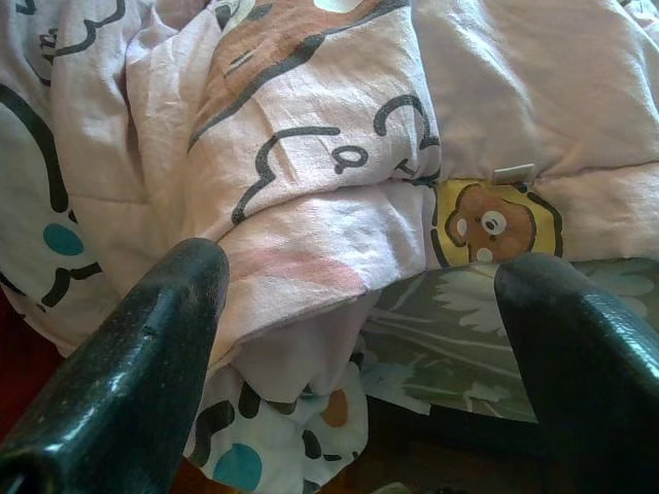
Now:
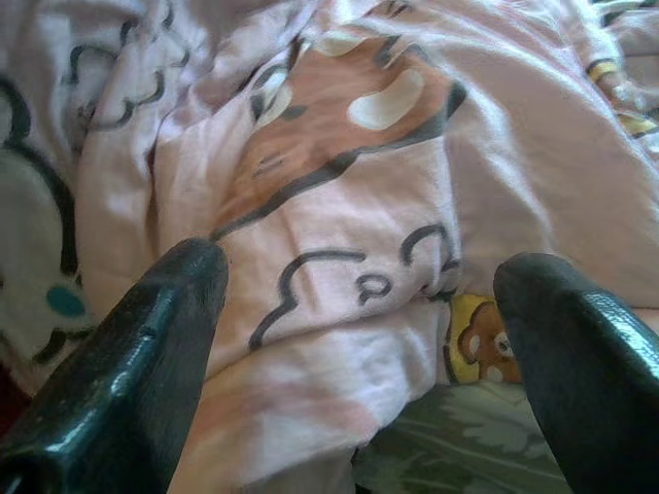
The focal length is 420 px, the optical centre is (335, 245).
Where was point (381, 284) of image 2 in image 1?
[357, 154]
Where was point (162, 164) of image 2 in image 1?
[134, 84]
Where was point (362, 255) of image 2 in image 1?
[336, 129]
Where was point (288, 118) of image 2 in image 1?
[254, 18]
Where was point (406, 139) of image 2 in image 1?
[371, 13]
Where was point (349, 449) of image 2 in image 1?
[337, 306]
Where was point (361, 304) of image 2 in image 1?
[339, 173]
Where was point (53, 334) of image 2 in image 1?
[57, 274]
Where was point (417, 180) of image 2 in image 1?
[386, 53]
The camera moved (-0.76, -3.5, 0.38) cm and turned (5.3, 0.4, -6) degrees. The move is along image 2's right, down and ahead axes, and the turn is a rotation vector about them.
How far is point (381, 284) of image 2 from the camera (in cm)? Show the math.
Match in image 1: (357, 154)
Lens distortion: small
Without the rotation = (357, 154) rotated by (-5.3, -0.4, 6) degrees = (361, 197)
Disparity in y = 197 − 284 = -87 px
Pixels from centre = 197 − 245 = -48 px
Depth = (focal length × move down − pixels from centre × move ahead) ÷ disparity = (420 × (-3.5) − (-48) × 0.38) ÷ (-87) = (-1470 − (-18.24)) ÷ (-87) = -1451.76 ÷ (-87) = 16.7 cm
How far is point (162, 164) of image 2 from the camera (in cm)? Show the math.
Match in image 1: (134, 84)
Lens distortion: small
Without the rotation = (134, 84) rotated by (-5.3, -0.4, 6) degrees = (152, 107)
Disparity in y = 107 − 164 = -57 px
Pixels from centre = 107 − 245 = -138 px
Depth = (focal length × move down − pixels from centre × move ahead) ÷ disparity = (420 × (-3.5) − (-138) × 0.38) ÷ (-57) = (-1470 − (-52.44)) ÷ (-57) = -1417.56 ÷ (-57) = 24.9 cm
